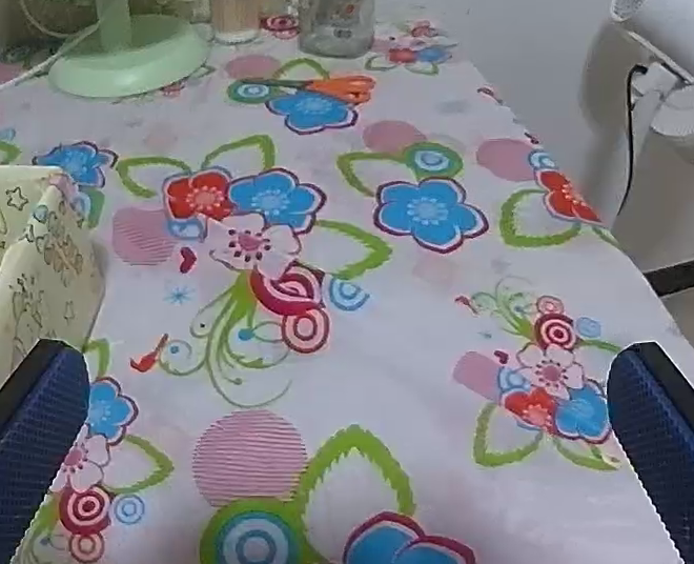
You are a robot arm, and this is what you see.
How far into the scene is point (386, 229), counting from the camera?

44.8cm

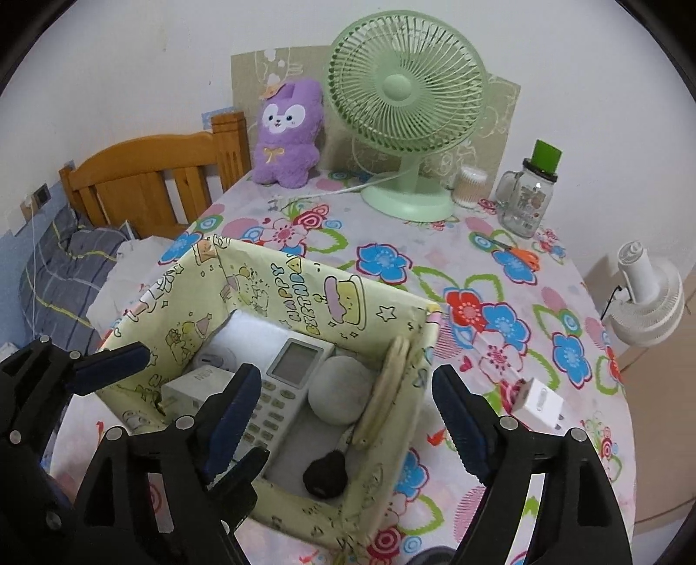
How far into the scene is point (546, 151), counting from the camera?

30.2cm

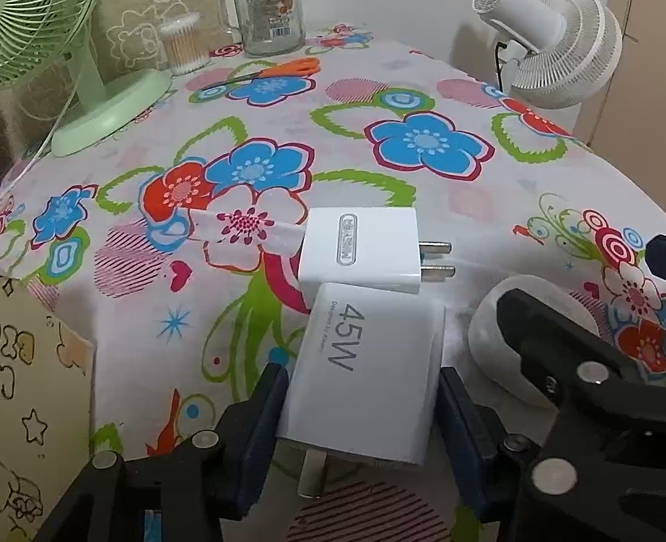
How far into the scene is point (400, 498), counting from the camera?

9.9cm

